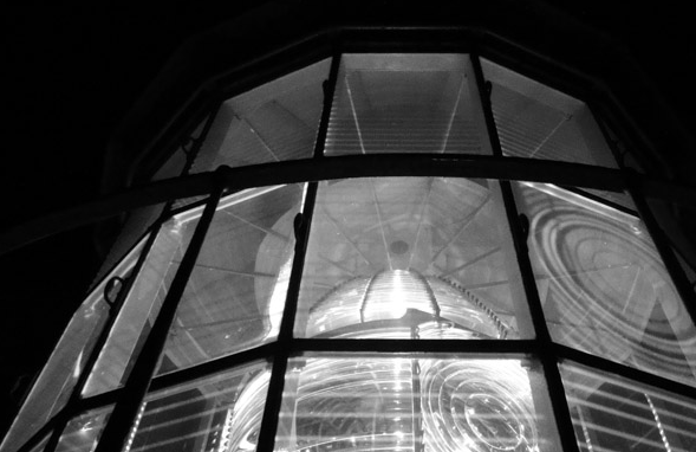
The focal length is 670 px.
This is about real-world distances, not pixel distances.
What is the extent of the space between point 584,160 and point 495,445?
93.4 inches

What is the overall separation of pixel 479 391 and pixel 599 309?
976 millimetres

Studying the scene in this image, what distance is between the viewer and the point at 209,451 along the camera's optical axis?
2.36m

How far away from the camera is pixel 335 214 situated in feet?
10.9

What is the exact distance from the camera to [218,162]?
13.6 ft

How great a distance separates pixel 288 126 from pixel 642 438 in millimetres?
2782

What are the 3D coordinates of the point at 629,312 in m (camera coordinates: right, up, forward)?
(1.30, -0.40, 3.04)

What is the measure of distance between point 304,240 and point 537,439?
119 cm

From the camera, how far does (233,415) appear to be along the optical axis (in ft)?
7.70

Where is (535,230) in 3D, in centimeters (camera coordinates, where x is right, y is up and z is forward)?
(88, -2, 310)

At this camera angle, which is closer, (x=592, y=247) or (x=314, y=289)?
(x=314, y=289)

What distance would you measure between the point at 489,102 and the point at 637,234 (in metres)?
1.15

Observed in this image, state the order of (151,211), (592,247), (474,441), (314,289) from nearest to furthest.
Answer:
1. (474,441)
2. (314,289)
3. (592,247)
4. (151,211)

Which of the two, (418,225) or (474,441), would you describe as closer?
(474,441)

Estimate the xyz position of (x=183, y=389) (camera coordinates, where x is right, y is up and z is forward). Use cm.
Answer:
(-57, -57, 237)

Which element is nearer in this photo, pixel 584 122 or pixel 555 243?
pixel 555 243

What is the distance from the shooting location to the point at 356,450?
2.05 m

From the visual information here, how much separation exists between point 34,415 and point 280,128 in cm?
214

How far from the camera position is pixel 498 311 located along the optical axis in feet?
9.62

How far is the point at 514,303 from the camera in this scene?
2.51m

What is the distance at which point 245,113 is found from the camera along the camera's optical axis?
14.8ft

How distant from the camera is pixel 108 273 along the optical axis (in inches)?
144

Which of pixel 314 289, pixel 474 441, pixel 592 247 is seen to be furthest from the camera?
pixel 592 247
